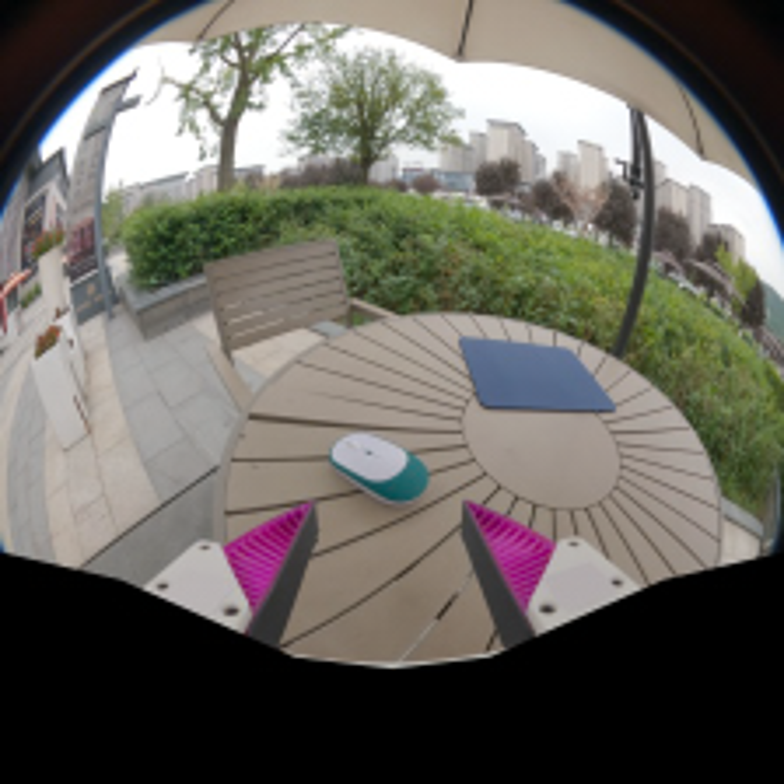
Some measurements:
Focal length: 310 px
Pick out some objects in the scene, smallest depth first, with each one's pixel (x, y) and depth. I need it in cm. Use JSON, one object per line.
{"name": "white and teal mouse", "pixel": [372, 463], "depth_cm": 28.2}
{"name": "dark blue mouse pad", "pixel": [505, 376], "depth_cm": 46.3}
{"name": "wooden slatted chair", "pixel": [260, 295], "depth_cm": 84.2}

